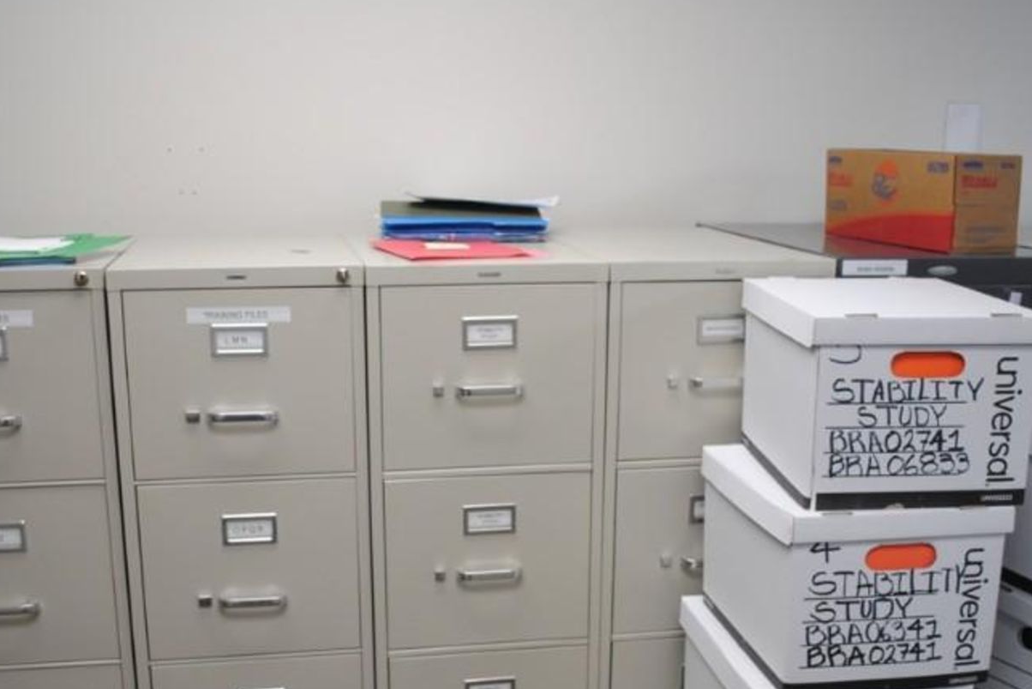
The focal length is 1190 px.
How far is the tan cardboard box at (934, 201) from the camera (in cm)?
218.4
